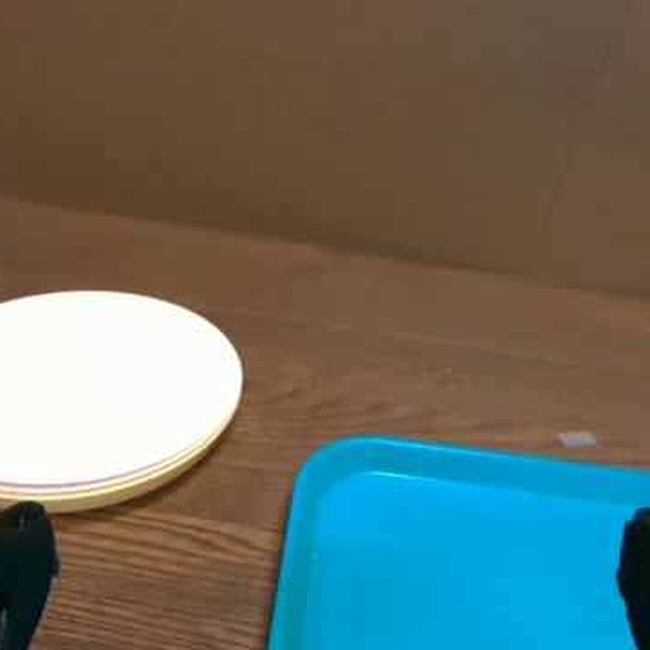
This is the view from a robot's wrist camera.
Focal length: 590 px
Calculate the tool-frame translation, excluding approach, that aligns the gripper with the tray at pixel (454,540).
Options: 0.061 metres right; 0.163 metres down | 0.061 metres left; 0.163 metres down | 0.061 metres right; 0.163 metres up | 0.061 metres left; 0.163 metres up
0.061 metres right; 0.163 metres down
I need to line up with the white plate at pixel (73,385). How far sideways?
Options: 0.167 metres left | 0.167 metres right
0.167 metres left
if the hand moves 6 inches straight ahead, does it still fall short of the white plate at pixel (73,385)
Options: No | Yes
Yes
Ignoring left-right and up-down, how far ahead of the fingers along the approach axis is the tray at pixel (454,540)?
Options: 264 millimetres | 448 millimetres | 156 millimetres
156 millimetres
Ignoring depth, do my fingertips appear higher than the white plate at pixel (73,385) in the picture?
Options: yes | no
no
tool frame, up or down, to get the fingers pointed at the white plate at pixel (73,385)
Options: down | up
down
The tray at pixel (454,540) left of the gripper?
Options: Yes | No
No
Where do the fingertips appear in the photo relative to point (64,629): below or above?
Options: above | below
above
